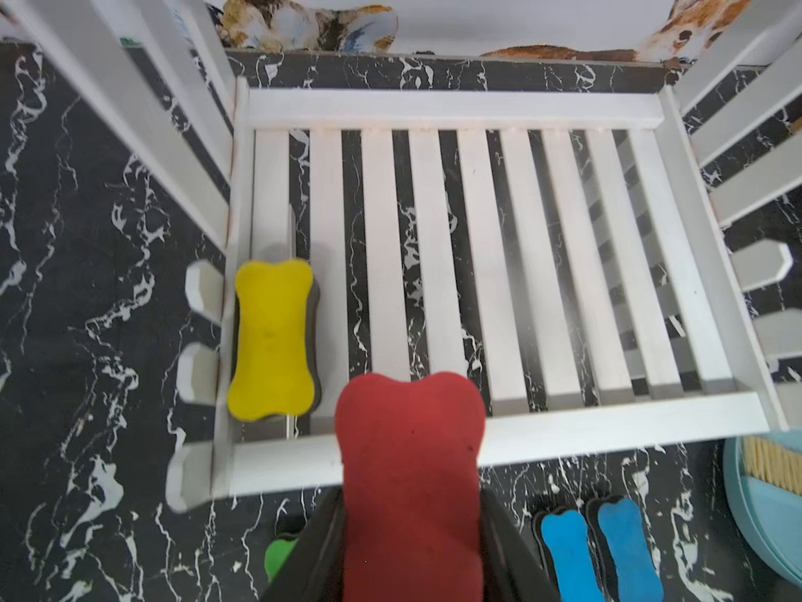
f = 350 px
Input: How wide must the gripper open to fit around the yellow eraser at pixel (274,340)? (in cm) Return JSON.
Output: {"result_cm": 3.7}
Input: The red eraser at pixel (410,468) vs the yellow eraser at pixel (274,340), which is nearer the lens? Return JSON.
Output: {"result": "red eraser"}
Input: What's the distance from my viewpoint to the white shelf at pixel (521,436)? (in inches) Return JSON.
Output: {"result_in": 6.7}
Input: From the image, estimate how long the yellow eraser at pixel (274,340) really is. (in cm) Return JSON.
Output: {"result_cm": 6.8}
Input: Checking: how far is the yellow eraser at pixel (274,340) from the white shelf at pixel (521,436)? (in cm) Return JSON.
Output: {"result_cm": 12.5}
